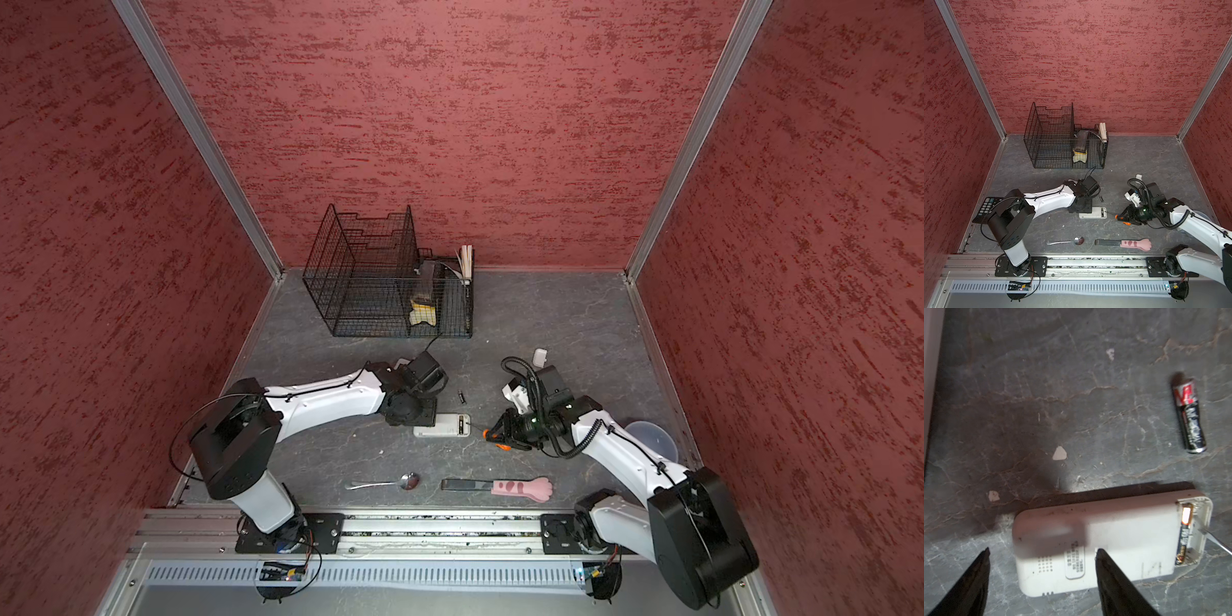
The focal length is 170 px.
Camera distance of the remote control near [1104, 542]? Roughly is fine.

Around 4 inches.

Please compute the straight-line distance between the seated batteries near [1185, 537] and the remote control near [1104, 542]. Roughly is fine.

Around 2 inches.

Need depth of the seated batteries near [1185, 537] from the camera. Roughly is fine.

Around 5 inches.

